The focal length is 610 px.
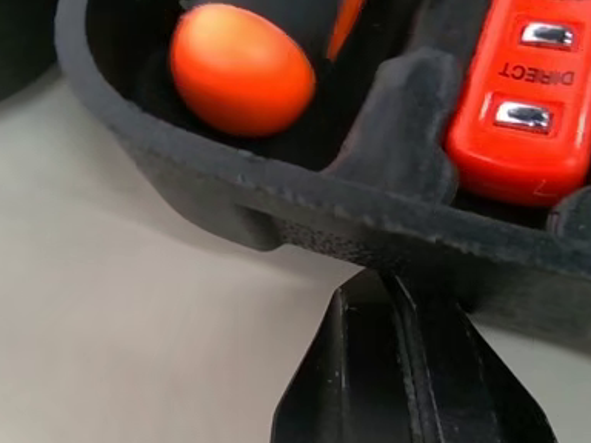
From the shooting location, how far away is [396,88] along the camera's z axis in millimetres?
87

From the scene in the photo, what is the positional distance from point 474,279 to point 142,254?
0.06 metres

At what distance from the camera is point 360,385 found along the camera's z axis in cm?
6.3

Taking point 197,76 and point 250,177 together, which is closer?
point 250,177

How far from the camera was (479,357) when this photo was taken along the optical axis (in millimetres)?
66

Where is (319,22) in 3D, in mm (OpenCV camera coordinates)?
(4, -32, 98)

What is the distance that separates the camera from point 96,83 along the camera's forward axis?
8.2 centimetres

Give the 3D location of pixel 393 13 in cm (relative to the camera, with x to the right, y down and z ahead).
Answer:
(1.8, -3.8, 11.3)

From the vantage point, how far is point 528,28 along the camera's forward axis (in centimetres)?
8.9

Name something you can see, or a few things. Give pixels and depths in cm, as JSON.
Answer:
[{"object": "screwdriver handle", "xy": [251, 31], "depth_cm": 9.3}]

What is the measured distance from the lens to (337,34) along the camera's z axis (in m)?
0.10

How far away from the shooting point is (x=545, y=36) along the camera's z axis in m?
0.09

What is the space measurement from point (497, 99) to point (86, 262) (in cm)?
7.5

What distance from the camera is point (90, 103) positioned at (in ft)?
0.27

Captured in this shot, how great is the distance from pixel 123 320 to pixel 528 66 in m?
0.08

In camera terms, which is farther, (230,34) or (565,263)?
(230,34)
